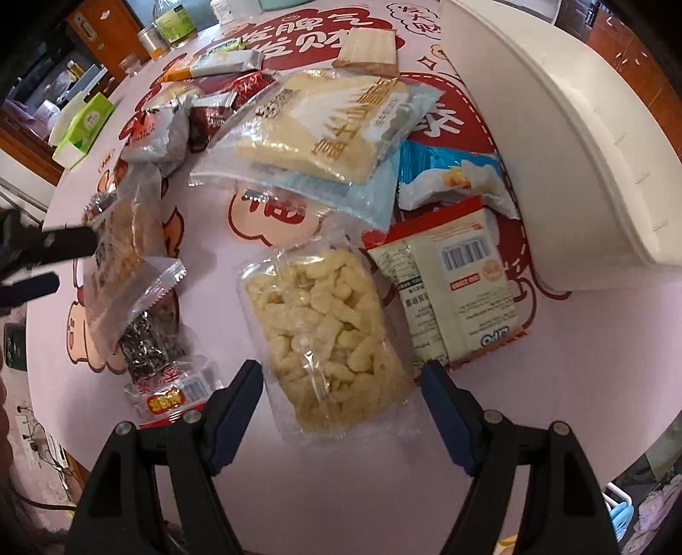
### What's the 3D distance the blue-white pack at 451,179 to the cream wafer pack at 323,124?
about 7.7cm

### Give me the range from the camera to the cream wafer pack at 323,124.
about 12.6cm

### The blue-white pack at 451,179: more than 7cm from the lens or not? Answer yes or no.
yes

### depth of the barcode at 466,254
about 11.8cm

